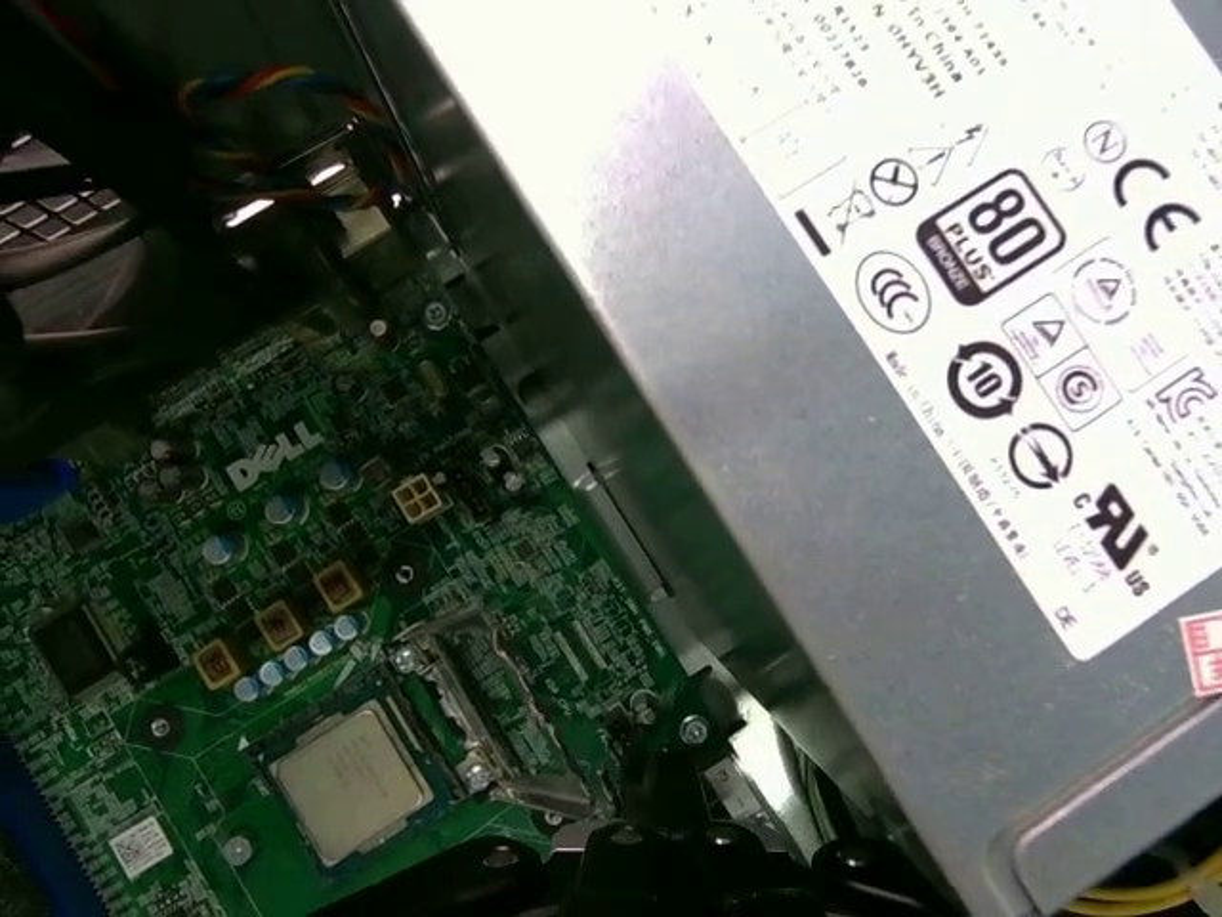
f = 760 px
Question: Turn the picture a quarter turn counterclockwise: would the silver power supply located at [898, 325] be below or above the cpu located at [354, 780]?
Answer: above

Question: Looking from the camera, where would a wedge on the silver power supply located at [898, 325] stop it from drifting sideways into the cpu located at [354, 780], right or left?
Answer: left

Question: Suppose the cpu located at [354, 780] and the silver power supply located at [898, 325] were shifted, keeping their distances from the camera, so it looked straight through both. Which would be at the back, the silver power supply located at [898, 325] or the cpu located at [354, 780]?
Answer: the cpu

